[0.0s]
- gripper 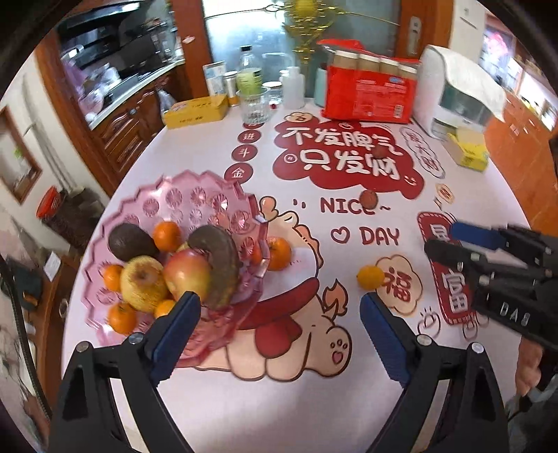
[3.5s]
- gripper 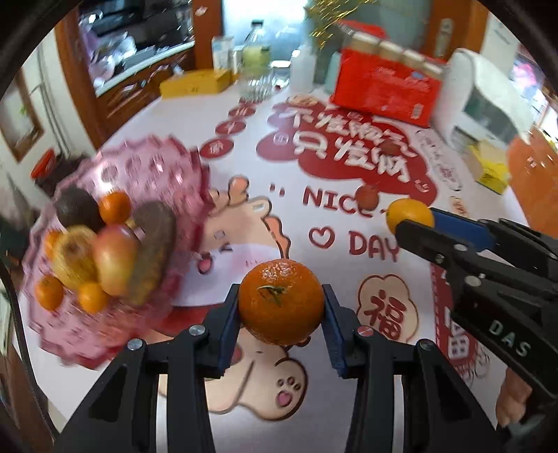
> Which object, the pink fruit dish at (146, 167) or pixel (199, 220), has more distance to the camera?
The farther one is the pink fruit dish at (146, 167).
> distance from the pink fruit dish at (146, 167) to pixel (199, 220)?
It comes to 15.4 centimetres.
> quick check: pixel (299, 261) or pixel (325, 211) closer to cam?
That's pixel (299, 261).
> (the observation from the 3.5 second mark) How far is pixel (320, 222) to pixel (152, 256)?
They're about 18.4 centimetres apart.
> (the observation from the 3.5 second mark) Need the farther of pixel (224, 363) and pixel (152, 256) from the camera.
The farther one is pixel (152, 256).
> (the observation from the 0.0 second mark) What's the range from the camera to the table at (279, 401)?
Depth: 19.7 centimetres.
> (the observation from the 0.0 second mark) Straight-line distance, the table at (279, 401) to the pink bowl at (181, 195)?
About 31.9 centimetres apart.
